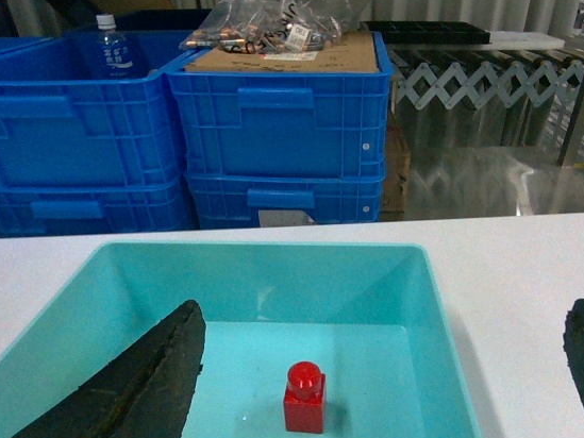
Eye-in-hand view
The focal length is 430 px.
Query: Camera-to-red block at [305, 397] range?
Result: That's 13 inches.
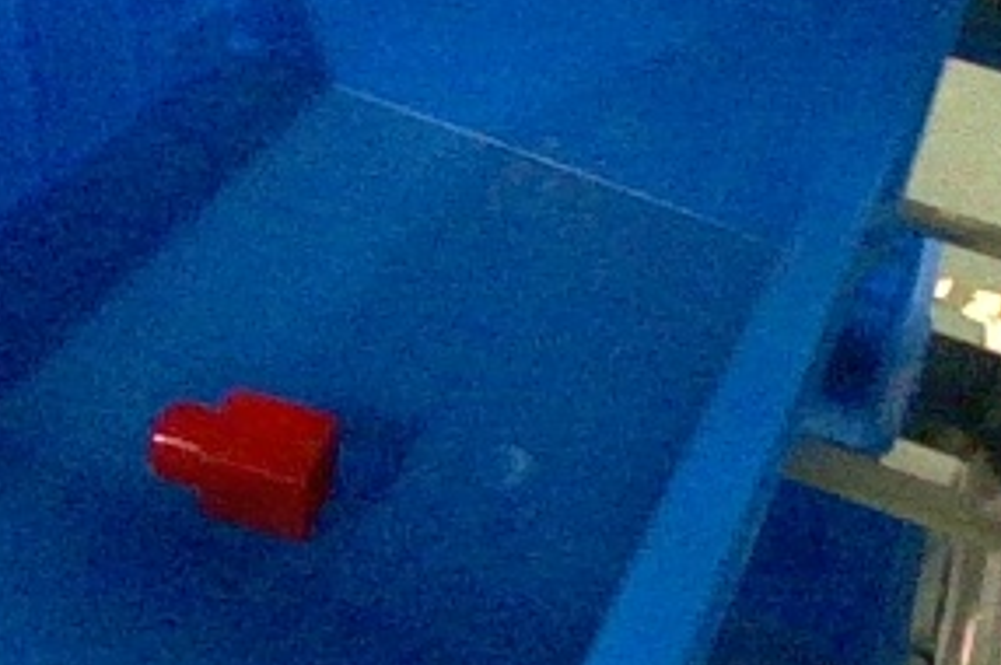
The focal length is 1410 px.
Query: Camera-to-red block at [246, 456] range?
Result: That's 18 inches.
